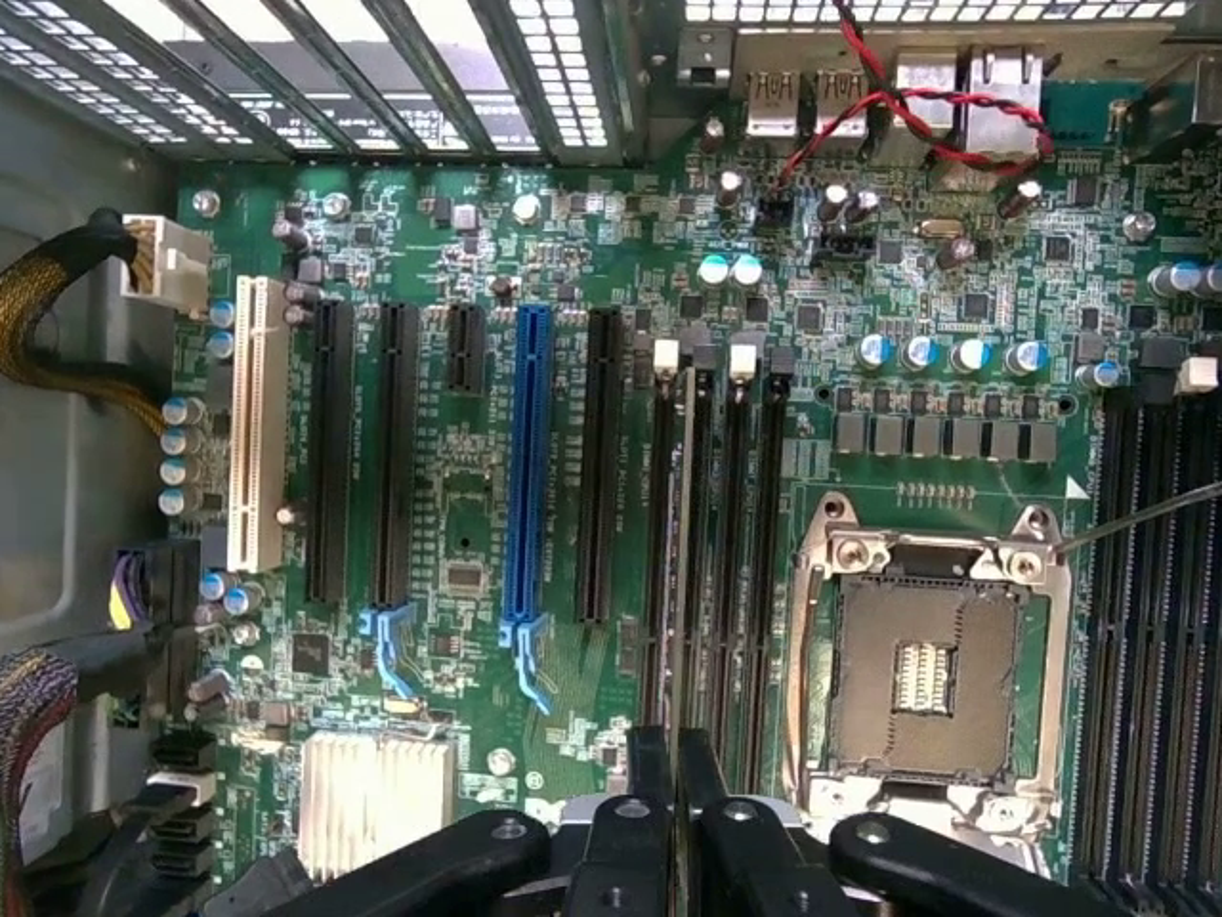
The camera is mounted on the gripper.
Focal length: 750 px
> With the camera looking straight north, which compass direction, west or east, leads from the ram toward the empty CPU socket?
east
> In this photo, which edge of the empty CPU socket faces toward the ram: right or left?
left
